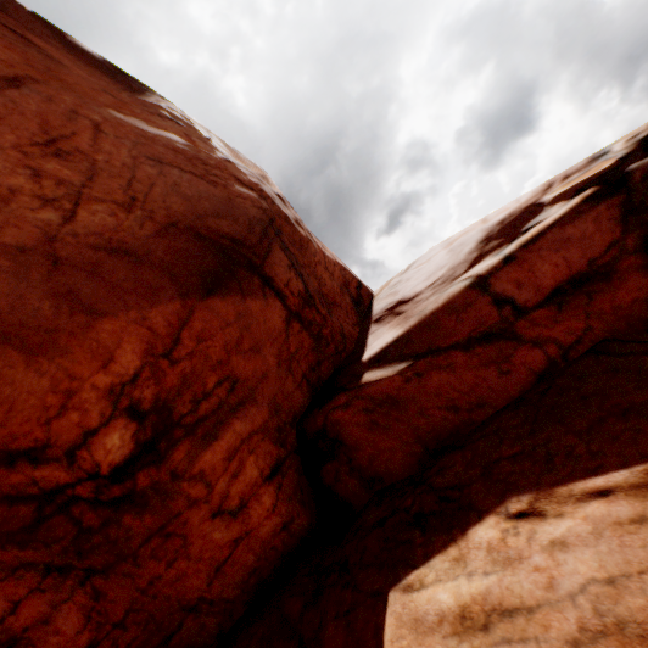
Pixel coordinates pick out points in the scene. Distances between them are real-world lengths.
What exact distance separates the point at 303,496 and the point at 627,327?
5.87 metres

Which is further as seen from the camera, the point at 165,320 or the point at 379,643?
the point at 165,320

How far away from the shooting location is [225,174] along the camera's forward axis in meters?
7.70

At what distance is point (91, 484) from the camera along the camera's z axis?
4.75 meters

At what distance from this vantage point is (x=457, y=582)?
3902 millimetres

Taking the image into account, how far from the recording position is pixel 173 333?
536cm

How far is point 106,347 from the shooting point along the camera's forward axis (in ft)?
15.9

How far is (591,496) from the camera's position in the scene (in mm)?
3988

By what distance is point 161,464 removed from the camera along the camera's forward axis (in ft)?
16.4

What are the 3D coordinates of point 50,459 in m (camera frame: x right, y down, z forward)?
(-3.13, 1.57, 4.49)

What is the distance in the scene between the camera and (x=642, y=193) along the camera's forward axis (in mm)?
6650

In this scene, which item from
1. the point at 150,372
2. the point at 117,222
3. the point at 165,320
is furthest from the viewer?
the point at 117,222

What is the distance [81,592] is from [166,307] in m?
3.82

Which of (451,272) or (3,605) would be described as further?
(451,272)

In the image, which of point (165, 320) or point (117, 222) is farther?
point (117, 222)

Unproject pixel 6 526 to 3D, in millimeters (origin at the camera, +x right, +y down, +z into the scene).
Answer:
(-3724, 2398, 4564)

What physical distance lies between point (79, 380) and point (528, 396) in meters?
6.10

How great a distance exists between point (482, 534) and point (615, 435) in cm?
201

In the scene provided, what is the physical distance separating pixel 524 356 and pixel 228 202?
5.66 metres

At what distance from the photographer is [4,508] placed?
4.53m

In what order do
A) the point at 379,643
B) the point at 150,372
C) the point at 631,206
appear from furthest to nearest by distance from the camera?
the point at 631,206 > the point at 150,372 > the point at 379,643

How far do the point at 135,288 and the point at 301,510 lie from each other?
4.24 meters

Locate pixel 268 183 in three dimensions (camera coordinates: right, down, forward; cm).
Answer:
(-129, -328, 949)
